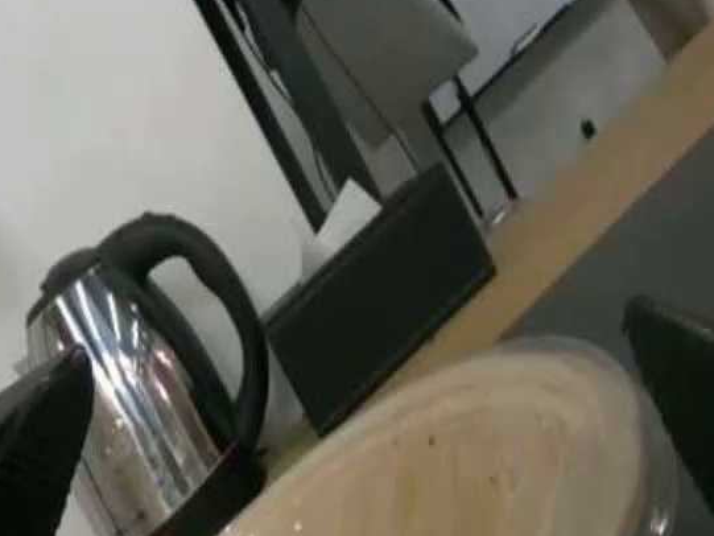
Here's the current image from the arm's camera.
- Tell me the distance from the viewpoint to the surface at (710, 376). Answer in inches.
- ~4.1 in.
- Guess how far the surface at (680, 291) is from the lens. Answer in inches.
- ~13.4 in.
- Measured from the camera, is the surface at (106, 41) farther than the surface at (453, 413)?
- Yes.
